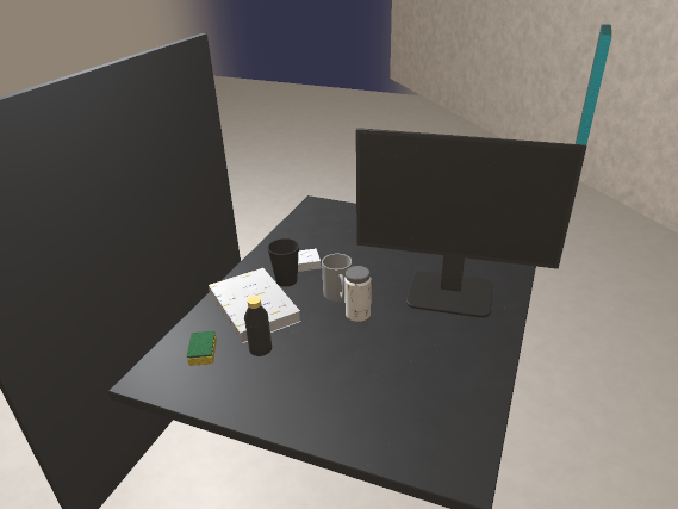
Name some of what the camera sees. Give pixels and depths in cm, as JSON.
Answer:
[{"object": "bottle", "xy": [257, 328], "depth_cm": 124.2}, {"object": "sponge", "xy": [201, 348], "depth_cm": 127.0}, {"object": "monitor", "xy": [464, 206], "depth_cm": 132.3}, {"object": "cup", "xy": [284, 262], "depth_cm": 147.1}]

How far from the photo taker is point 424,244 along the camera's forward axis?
140.8cm

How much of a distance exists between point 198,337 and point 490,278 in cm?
80.6

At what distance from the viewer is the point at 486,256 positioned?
4.521 ft

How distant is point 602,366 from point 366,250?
1.251 meters

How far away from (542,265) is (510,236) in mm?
114

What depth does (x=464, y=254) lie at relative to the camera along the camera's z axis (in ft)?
4.567

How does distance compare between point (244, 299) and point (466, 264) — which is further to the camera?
point (466, 264)

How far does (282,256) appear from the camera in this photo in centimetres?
145.8

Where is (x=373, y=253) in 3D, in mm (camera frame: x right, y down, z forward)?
(106, -3, 1662)

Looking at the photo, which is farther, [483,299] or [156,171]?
[156,171]

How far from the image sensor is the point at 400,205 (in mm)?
1368

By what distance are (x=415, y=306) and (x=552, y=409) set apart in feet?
3.245

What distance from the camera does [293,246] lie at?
1522 millimetres

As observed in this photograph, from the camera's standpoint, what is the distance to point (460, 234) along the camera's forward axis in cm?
136.4

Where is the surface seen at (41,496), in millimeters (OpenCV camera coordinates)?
(-975, 793, 1810)

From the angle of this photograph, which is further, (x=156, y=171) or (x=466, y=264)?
(x=156, y=171)

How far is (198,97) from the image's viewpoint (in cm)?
187.0
